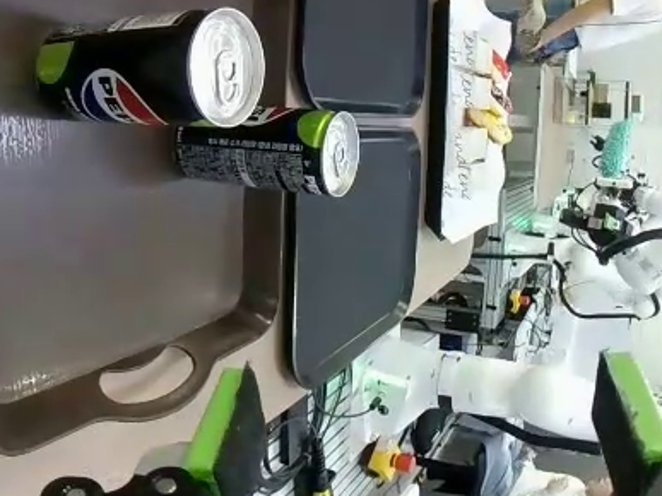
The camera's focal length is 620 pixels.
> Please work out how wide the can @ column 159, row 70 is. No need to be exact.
roughly 5cm
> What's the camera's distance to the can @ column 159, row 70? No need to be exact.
roughly 27cm
